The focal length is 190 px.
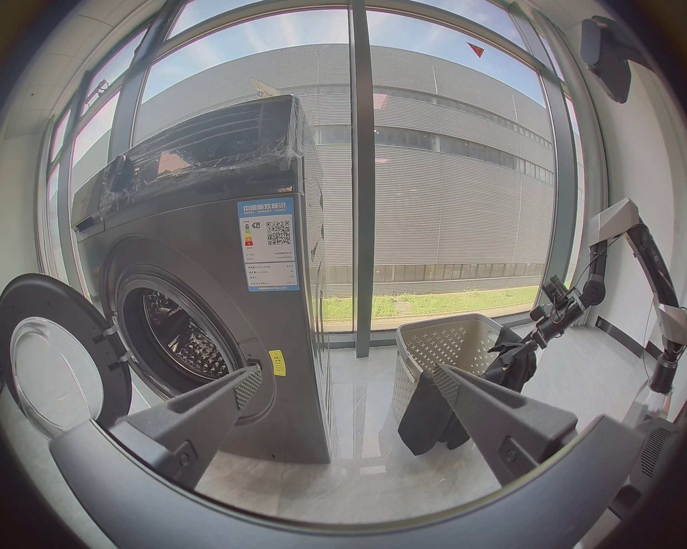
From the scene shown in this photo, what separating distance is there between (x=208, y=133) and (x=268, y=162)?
0.08 m

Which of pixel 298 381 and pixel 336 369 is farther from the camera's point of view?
pixel 336 369

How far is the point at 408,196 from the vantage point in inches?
29.09

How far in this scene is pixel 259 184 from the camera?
0.16 metres

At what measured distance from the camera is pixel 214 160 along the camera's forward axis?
0.479 ft

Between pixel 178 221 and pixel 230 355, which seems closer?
pixel 178 221

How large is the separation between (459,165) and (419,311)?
2.474ft

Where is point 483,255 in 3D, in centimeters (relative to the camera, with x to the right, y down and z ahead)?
(73.0, -9.6, 82.2)

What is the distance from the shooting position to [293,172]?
0.537 ft

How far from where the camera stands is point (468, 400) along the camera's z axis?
6.2cm

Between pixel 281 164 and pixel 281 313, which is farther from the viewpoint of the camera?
pixel 281 313

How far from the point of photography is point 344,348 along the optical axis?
939 millimetres

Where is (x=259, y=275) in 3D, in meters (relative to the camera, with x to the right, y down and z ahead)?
(-0.092, 0.001, 0.193)

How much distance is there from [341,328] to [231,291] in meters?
0.75

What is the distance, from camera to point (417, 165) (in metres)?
0.71

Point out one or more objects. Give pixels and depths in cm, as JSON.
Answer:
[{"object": "grey washing machine", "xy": [215, 287], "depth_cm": 19.8}]

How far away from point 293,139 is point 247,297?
17.8 cm

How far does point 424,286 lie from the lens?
2.916ft
